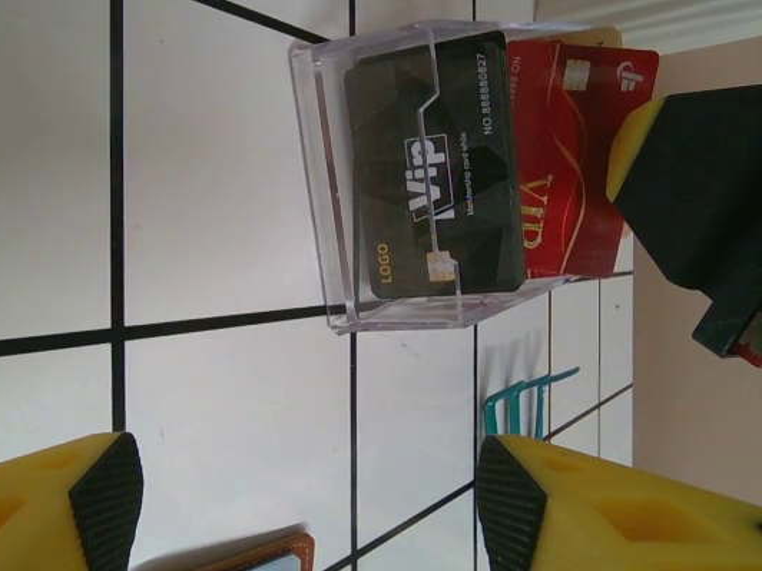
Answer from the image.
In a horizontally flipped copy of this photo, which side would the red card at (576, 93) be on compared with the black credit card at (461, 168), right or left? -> Left
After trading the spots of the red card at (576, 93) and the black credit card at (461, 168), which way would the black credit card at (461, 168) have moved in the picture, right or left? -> Right
